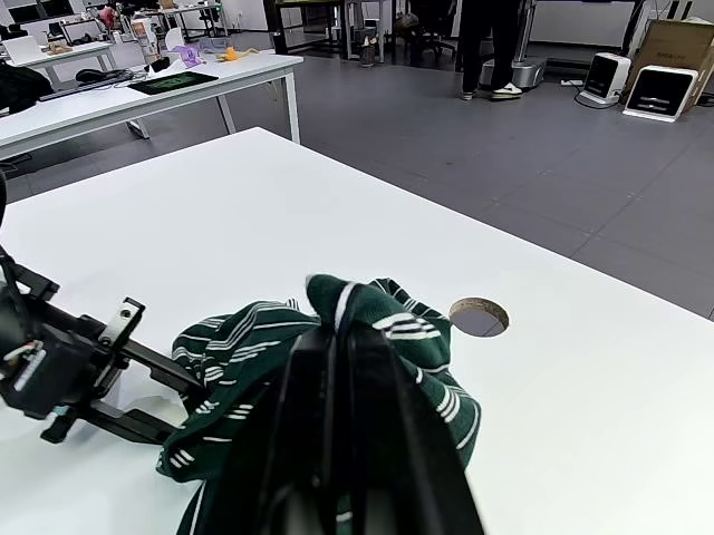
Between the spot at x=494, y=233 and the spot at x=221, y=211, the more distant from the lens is the spot at x=221, y=211.
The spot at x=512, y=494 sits 20.6 centimetres from the camera.
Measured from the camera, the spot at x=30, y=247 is 46.1 centimetres away.
